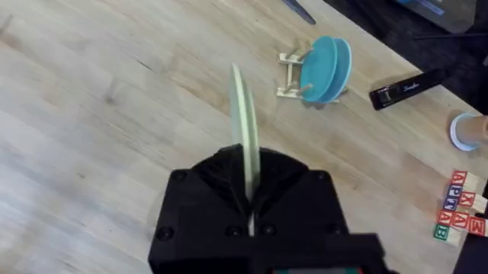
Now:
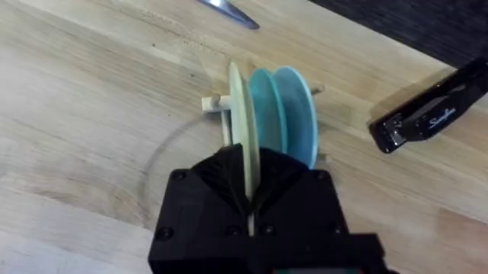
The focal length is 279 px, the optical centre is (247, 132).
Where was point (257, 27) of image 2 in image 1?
[314, 23]
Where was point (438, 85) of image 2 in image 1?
[411, 78]
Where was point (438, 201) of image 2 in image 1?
[404, 147]
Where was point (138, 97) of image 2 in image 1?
[244, 46]
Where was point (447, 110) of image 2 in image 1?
[414, 84]
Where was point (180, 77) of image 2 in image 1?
[268, 41]
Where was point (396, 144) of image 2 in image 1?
[383, 105]
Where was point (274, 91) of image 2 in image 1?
[333, 44]
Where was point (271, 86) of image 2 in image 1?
[330, 42]
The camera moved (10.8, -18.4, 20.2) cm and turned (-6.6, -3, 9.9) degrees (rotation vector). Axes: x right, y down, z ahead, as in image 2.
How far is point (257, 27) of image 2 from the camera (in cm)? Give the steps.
Match in image 1: (314, 23)
Lens distortion: small
With the camera's turn undone = (314, 23) rotated by (6.6, 3, -9.9) degrees = (310, -30)
Shift in y = -30 − 27 = -57 px
Pixels from centre = -30 − 132 = -162 px
Depth = (focal length × move down − pixels from centre × move ahead) / shift = (279 × (-18.4) − (-162) × 20.2) / (-57) = (-5133.6 − (-3272.4)) / (-57) = -1861.2 / (-57) = 32.7 cm
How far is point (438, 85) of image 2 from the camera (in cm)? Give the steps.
Match in image 1: (411, 78)
Lens distortion: small
With the camera's turn undone = (411, 78) rotated by (6.6, 3, -9.9) degrees = (422, 10)
Shift in y = 10 − 85 = -75 px
Pixels from centre = 10 − 132 = -122 px
Depth = (focal length × move down − pixels from centre × move ahead) / shift = (279 × (-18.4) − (-122) × 20.2) / (-75) = (-5133.6 − (-2464.4)) / (-75) = -2669.2 / (-75) = 35.6 cm
